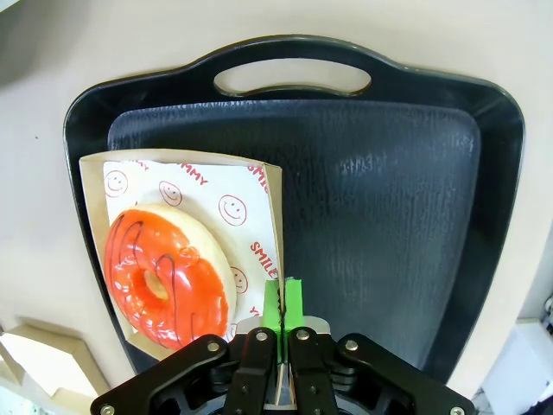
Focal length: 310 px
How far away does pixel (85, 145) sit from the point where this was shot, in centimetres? Approximately 17.4 centimetres
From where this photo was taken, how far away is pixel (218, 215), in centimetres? Approximately 15.6 centimetres
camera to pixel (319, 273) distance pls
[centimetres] Approximately 21.7 centimetres
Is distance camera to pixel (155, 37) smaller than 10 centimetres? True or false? False
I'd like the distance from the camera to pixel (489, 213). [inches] Approximately 7.0 inches
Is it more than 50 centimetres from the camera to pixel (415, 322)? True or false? False
